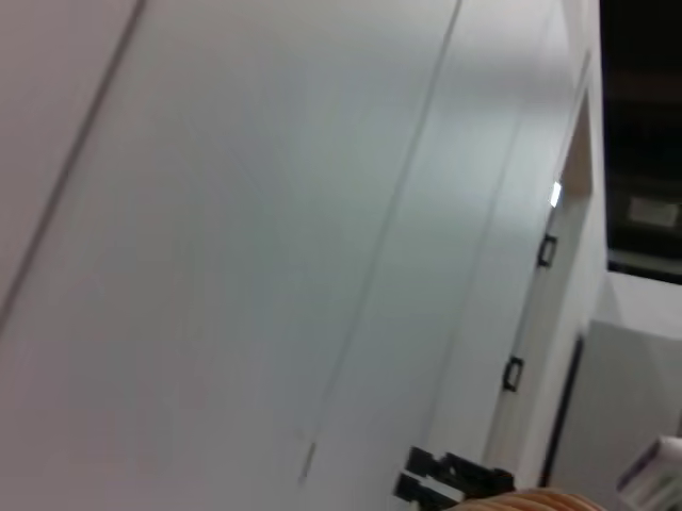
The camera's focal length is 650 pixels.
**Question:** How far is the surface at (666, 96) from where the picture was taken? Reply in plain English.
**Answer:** The camera is 2564 mm from the surface at (666, 96).

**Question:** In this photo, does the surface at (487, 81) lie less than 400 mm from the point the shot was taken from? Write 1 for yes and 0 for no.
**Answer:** 0

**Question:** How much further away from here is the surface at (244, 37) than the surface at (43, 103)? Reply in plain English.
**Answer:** 89 mm farther.

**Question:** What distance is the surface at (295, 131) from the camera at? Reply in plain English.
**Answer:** 406 mm.

